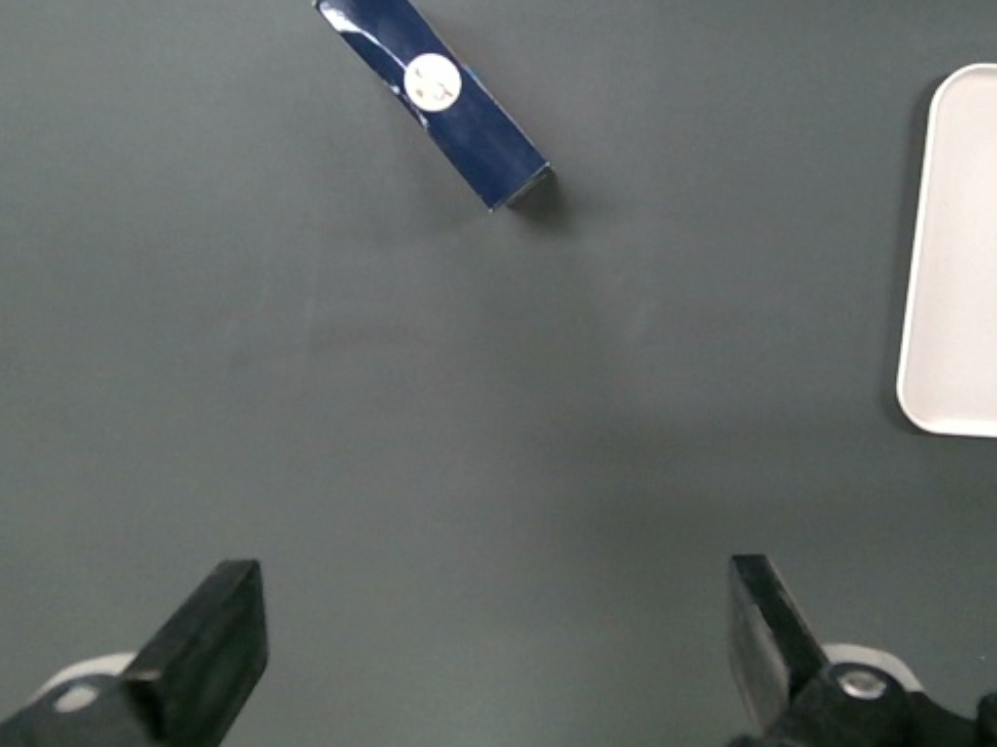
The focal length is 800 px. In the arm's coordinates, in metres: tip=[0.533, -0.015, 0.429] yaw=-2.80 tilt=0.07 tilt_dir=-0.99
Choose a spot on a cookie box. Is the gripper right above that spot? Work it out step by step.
Cookie box: pixel (435, 85)
Where the gripper would land: (538, 317)
Error right in the picture: about -0.054 m
Error up in the picture: about 0.148 m
Picture right, in the arm's axes = (cos(yaw), sin(yaw)) = (cos(-2.80), sin(-2.80)) = (-0.942, -0.335)
Picture up, in the arm's axes = (-sin(yaw), cos(yaw)) = (0.335, -0.942)
Move = error right * picture right + error up * picture up = -0.054 * (-0.942, -0.335) + 0.148 * (0.335, -0.942) = (0.100, -0.121) m
New position = tip + move = (0.533, -0.015) + (0.100, -0.121) = (0.633, -0.136) m
Length of the move = sqrt(0.100^2 + (-0.121)^2) = 0.157 m
Lined up (within 0.02 m)? 0.157 >= 0.02, so no
